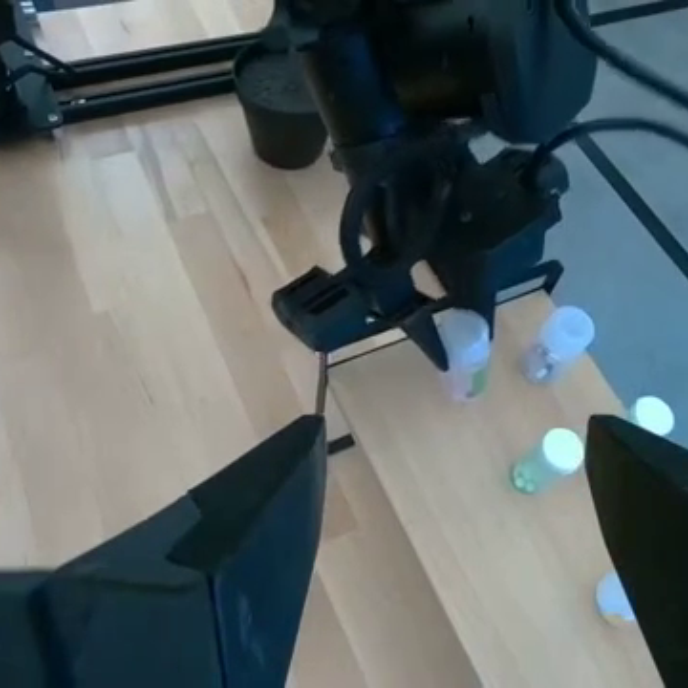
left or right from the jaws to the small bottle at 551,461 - right
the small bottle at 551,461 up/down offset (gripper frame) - 5.5 in down
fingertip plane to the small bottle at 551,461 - 8.8 in
